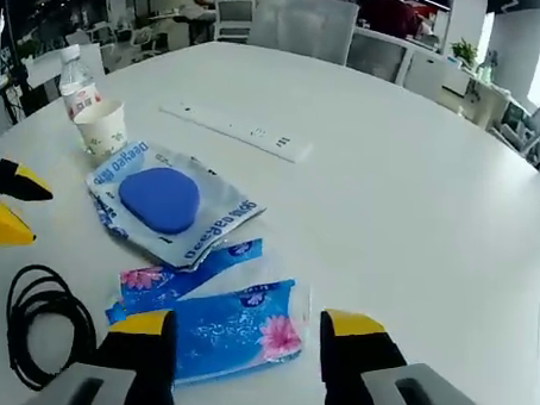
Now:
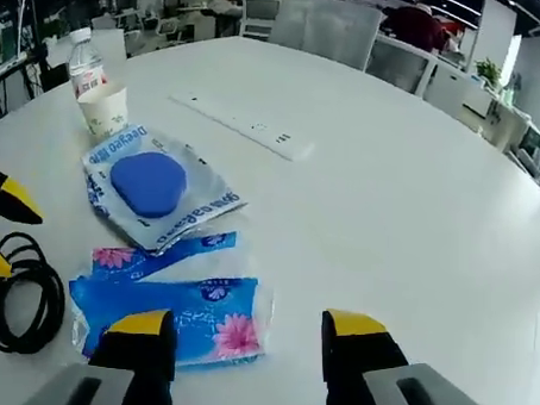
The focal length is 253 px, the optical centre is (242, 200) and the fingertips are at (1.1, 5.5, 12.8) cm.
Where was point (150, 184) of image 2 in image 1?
[163, 199]
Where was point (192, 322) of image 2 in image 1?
[235, 328]
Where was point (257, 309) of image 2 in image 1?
[293, 308]
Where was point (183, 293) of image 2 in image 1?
[221, 303]
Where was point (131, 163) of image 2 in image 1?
[139, 181]
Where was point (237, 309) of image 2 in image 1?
[276, 310]
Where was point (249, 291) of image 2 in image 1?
[285, 292]
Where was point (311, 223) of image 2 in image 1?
[325, 222]
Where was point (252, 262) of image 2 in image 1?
[288, 266]
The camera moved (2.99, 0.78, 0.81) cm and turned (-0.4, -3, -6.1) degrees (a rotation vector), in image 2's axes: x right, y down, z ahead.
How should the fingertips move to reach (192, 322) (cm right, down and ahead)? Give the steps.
In image 1: (235, 328)
Lens distortion: too large to triangulate
Depth ≈ 15.2 cm
Right of the camera ≈ -3.4 cm
Down from the camera ≈ 8.1 cm
Offset = (right, down, depth) - fingertips = (-3.4, 8.1, 15.2) - (1.1, 5.5, 12.8) = (-4.5, 2.6, 2.4) cm
If I closed now, would that point be between the fingertips? no
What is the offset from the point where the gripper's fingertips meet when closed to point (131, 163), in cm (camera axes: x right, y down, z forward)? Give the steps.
In image 1: (139, 181)
Lens distortion: too large to triangulate
Depth ≈ 29.1 cm
Right of the camera ≈ -13.9 cm
Down from the camera ≈ -4.6 cm
Offset = (right, down, depth) - fingertips = (-13.9, -4.6, 29.1) - (1.1, 5.5, 12.8) = (-15.0, -10.1, 16.3) cm
If I closed now, would that point be between the fingertips? no
